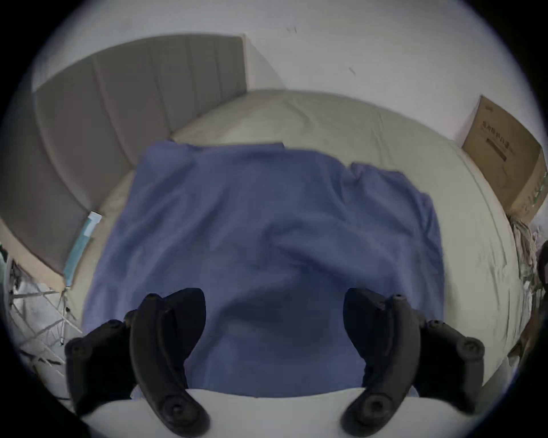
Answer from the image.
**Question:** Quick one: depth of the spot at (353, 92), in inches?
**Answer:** 19.0 inches.

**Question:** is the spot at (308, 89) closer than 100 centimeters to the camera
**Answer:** Yep.

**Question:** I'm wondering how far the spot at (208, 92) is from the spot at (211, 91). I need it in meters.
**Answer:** 0.025 meters.

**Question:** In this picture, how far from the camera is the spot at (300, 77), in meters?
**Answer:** 0.673 meters.

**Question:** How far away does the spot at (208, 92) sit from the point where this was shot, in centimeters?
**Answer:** 49.5 centimeters.

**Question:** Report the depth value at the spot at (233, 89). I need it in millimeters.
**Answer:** 637 millimeters.

